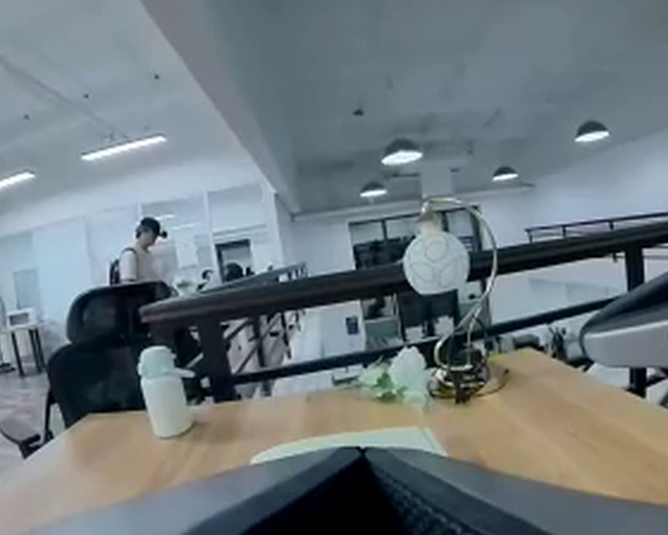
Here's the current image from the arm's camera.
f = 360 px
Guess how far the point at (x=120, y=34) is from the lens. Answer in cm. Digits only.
319.3

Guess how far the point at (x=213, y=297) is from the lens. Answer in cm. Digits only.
98.0

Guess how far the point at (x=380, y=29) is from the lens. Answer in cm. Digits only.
342.4

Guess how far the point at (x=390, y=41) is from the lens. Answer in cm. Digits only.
361.5

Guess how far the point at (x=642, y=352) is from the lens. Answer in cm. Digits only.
15.7

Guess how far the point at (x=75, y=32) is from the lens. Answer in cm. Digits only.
291.3

